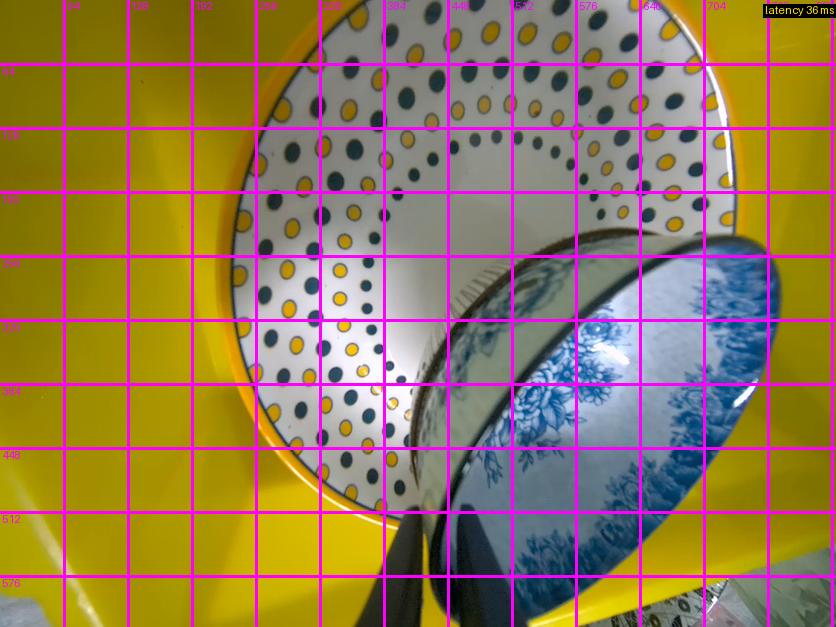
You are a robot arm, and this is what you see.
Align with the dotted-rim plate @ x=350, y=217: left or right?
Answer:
left
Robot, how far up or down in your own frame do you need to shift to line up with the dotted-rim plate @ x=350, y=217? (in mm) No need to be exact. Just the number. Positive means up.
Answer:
+62
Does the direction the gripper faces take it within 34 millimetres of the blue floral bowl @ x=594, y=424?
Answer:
No
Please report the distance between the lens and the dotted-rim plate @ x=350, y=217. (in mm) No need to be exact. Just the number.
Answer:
131
